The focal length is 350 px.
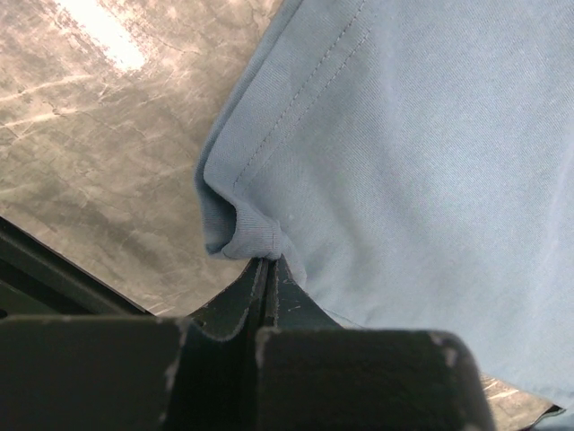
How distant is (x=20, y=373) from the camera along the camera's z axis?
1.22 inches

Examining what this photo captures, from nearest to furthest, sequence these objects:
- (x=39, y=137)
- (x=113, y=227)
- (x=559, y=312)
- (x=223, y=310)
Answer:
(x=223, y=310) → (x=39, y=137) → (x=113, y=227) → (x=559, y=312)

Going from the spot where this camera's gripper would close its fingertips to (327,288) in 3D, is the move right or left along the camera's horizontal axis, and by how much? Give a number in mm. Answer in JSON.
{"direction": "right", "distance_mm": 28}

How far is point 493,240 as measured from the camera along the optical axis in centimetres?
18.7

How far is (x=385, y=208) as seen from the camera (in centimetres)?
16.3

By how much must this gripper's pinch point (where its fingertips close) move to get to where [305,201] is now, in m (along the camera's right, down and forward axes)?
(0.014, -0.025, 0.004)

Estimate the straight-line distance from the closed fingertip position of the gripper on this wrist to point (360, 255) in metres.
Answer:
0.050

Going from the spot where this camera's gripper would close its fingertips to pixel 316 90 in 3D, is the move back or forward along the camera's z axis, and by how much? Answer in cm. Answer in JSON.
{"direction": "back", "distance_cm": 2.1}

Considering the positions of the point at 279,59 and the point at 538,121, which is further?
the point at 538,121

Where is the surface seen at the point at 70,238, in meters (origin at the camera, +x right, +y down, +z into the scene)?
(-0.088, 0.008, 0.142)

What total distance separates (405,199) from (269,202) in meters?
0.064

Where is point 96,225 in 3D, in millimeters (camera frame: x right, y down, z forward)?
(-77, 3, 141)

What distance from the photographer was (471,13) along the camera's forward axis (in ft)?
0.406

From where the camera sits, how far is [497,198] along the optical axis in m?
0.173

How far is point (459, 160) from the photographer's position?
15.8 cm

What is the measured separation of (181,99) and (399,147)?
89 mm

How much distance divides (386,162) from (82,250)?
13.3cm

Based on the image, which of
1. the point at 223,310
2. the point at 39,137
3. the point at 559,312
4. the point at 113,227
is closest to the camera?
the point at 223,310

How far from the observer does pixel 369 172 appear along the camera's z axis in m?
0.150

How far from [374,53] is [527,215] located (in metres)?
0.125

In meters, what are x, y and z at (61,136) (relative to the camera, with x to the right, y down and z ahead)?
(-0.078, -0.028, 0.121)

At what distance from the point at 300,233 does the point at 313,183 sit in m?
0.025

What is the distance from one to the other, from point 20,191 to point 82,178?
23mm

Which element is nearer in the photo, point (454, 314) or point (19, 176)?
point (19, 176)

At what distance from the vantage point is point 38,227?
0.136 metres

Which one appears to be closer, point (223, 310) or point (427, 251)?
point (223, 310)

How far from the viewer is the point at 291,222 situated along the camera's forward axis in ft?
0.517
